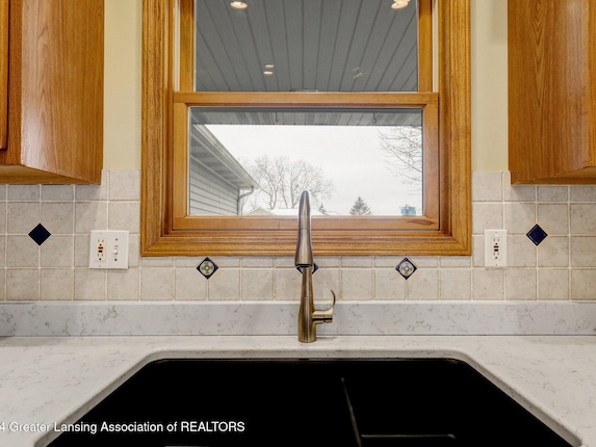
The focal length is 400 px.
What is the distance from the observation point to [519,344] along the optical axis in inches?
42.9

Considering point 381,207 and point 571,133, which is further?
point 381,207

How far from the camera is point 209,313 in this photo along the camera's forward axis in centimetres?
121

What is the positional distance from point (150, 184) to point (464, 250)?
99 centimetres

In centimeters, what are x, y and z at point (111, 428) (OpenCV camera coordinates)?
(-36, 40, 78)

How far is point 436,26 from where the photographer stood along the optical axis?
1.30 metres

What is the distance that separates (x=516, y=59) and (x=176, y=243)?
1181 mm

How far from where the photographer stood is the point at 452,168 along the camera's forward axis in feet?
4.01

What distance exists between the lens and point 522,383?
0.81m

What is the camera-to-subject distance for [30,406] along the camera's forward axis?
0.72m

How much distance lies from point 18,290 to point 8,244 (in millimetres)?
144

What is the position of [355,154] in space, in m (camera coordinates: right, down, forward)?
(0.20, -0.25, 1.41)

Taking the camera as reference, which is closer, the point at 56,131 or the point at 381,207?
the point at 56,131

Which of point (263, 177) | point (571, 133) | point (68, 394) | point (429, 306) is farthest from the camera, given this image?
point (263, 177)

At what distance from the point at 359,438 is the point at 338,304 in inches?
14.5

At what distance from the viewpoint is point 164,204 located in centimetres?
130

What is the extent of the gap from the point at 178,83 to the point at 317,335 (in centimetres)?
96

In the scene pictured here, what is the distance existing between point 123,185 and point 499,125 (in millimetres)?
1193

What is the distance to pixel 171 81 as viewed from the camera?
52.5 inches

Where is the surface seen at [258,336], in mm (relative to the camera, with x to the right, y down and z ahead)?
(-118, 340, 1198)

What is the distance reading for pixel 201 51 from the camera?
1455 mm

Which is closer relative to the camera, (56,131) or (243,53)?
(56,131)

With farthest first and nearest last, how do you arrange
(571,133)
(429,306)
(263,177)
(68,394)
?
(263,177) → (429,306) → (571,133) → (68,394)
